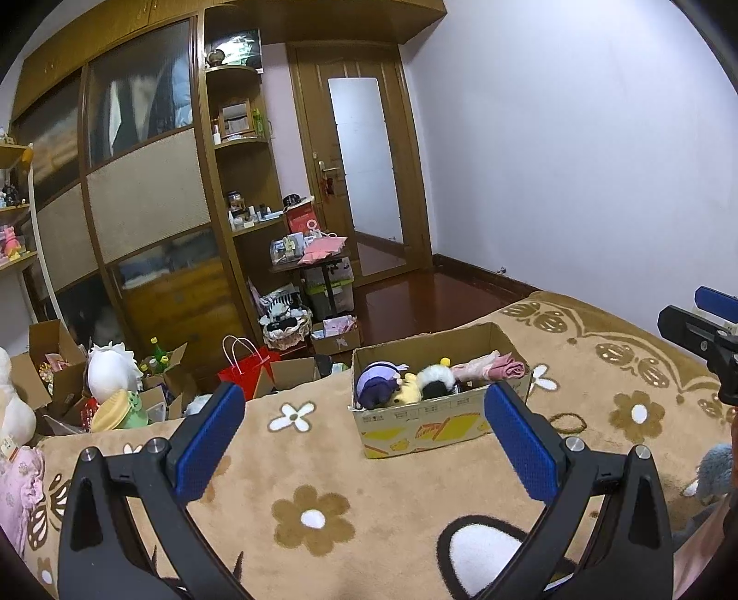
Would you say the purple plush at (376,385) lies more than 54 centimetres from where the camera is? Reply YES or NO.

NO

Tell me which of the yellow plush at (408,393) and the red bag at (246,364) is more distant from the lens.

The red bag is farther.

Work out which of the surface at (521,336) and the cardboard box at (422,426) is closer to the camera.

The cardboard box at (422,426) is closer.

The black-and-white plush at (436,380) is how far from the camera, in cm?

Around 39.1 centimetres.

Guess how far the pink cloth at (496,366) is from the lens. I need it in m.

Roughly 0.324 metres from the viewpoint.

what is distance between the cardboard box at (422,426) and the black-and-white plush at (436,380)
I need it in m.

About 0.075 metres apart.

